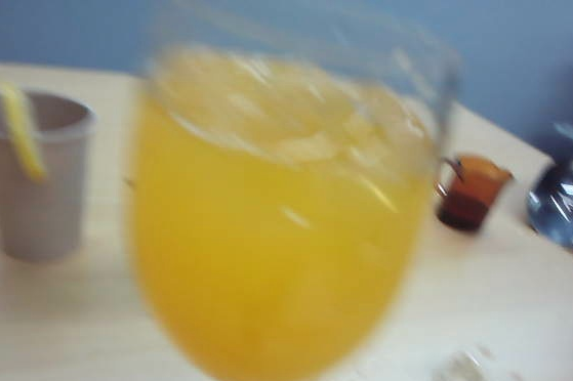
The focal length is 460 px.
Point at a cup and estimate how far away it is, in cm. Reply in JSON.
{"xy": [468, 199], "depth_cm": 46.7}
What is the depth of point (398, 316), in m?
0.348
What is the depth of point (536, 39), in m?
2.363
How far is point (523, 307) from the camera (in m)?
0.392
